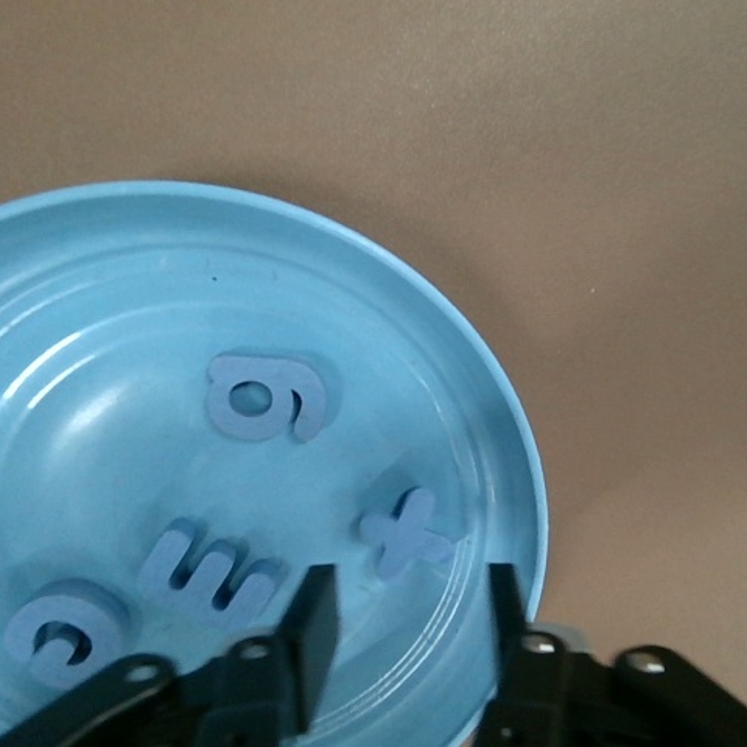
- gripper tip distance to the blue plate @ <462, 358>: 0.066 m
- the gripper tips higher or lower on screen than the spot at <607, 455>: lower
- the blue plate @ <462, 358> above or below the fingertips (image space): above
